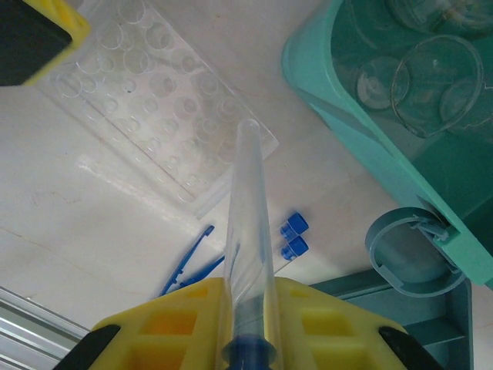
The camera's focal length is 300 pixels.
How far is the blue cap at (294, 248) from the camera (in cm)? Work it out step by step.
Real span ≈ 2.2 cm
Endpoints: (282, 257), (305, 242)
Span in pixels = √((305 - 282)² + (257 - 242)²) = 27 px
Distance from the camera = focal length × real span / span in pixels = 300 × 2.2 / 27 = 24.4 cm
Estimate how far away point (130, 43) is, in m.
0.199
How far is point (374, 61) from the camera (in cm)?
20.7
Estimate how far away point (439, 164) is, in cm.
23.4
